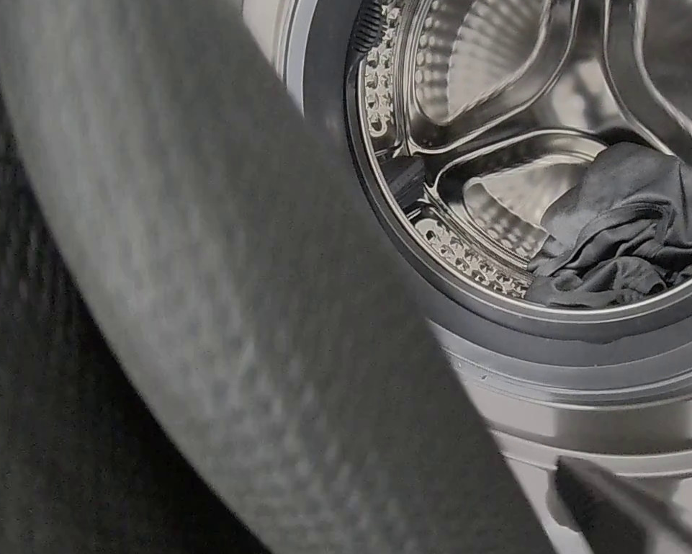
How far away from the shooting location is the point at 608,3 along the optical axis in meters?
0.28

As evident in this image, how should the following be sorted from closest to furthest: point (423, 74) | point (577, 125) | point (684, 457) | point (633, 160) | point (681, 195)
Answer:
point (684, 457), point (681, 195), point (633, 160), point (577, 125), point (423, 74)

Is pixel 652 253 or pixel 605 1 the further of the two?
pixel 605 1

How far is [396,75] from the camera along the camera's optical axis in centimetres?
46.8

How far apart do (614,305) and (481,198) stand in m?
0.30

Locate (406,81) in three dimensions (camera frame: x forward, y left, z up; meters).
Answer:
(0.474, -0.079, 0.270)

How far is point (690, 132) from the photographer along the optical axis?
0.28m

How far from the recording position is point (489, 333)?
0.26 meters

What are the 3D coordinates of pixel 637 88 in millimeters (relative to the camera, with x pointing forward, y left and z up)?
(292, -299, 199)

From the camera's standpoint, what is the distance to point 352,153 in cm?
29.7

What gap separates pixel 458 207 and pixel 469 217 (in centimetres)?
2.3

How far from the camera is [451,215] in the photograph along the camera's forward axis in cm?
53.7

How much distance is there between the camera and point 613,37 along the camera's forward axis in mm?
286

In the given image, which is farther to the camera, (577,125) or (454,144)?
(454,144)

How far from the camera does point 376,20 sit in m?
0.24

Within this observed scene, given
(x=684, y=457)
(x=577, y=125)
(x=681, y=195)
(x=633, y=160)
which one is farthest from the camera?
(x=577, y=125)

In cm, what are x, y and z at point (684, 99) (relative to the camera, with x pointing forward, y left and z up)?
(27.3, -35.1, 19.0)

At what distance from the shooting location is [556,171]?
405mm

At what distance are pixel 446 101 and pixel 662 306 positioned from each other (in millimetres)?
382

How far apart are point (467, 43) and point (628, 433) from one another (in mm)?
459

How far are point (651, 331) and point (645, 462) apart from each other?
8.7cm

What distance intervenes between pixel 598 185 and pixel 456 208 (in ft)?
0.86

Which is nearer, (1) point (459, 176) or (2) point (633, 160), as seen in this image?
(2) point (633, 160)
